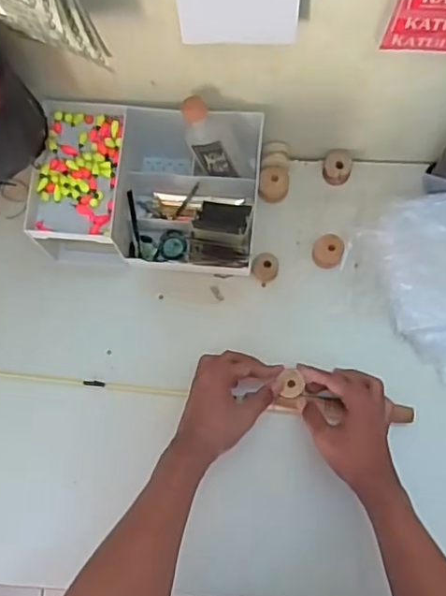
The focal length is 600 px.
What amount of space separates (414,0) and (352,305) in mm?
307

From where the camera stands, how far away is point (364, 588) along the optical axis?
58.4 centimetres

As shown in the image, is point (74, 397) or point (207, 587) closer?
point (207, 587)

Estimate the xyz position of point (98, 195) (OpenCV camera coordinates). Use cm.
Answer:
(-12.8, -10.3, 62.3)

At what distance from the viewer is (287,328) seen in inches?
26.58

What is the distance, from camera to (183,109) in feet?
2.00

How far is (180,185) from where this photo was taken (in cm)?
68.1

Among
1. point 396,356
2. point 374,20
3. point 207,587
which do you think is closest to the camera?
point 374,20

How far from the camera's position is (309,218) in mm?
701

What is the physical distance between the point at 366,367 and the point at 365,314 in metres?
0.06

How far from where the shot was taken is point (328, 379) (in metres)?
0.61

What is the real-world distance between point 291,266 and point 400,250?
0.12 meters

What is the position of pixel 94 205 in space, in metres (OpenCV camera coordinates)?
(-0.131, -0.093, 0.620)

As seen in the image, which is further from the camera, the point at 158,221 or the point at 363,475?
the point at 158,221

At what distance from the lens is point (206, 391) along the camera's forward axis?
0.59 meters

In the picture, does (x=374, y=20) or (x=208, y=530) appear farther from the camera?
(x=208, y=530)

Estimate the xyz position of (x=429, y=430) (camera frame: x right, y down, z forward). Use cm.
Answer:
(22.4, 14.5, 63.9)

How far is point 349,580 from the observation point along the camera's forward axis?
588 mm

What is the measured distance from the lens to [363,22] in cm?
50.5

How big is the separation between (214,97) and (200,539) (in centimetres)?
44.8

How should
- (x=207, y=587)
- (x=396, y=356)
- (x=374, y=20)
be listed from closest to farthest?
1. (x=374, y=20)
2. (x=207, y=587)
3. (x=396, y=356)

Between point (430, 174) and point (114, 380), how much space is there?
1.384 feet

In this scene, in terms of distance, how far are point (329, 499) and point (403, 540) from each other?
0.465ft
